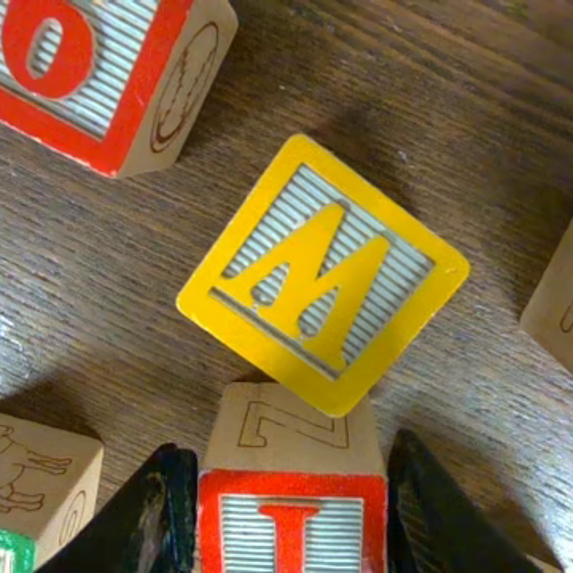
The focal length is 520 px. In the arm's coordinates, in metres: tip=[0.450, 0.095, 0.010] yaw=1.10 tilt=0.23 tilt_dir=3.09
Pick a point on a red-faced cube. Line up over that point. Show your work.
Red-faced cube: pixel (292, 486)
Spot straight below the gripper: (267, 470)
Gap right in the picture: about 0.005 m
Gap up in the picture: about 0.008 m (measured parallel to the ground, though from here the point appears below the landing spot)
Picture right, in the arm's axes = (cos(yaw), sin(yaw)) = (cos(1.10), sin(1.10)) = (0.454, 0.891)
Picture up, in the arm's axes = (-sin(yaw), cos(yaw)) = (-0.891, 0.454)
Move = gap right * picture right + gap up * picture up = 0.005 * (0.454, 0.891) + 0.008 * (-0.891, 0.454) = (-0.005, 0.008) m
New position = tip + move = (0.450, 0.095) + (-0.005, 0.008) = (0.445, 0.103) m
Distance to move = sqrt((-0.005)^2 + 0.008^2) = 0.009 m
Lined up before moving (within 0.02 m)? 0.009 < 0.02, so yes
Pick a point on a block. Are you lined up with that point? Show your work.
Block: pixel (323, 280)
Spot straight below the gripper: (267, 470)
Gap right in the picture: about 0.009 m
Gap up in the picture: about 0.040 m
Picture right, in the arm's axes = (cos(yaw), sin(yaw)) = (cos(1.10), sin(1.10)) = (0.454, 0.891)
Picture up, in the arm's axes = (-sin(yaw), cos(yaw)) = (-0.891, 0.454)
Move = gap right * picture right + gap up * picture up = 0.009 * (0.454, 0.891) + 0.040 * (-0.891, 0.454) = (-0.032, 0.026) m
New position = tip + move = (0.450, 0.095) + (-0.032, 0.026) = (0.418, 0.121) m
Distance to move = sqrt((-0.032)^2 + 0.026^2) = 0.041 m
Lined up (within 0.02 m)? 0.041 >= 0.02, so no
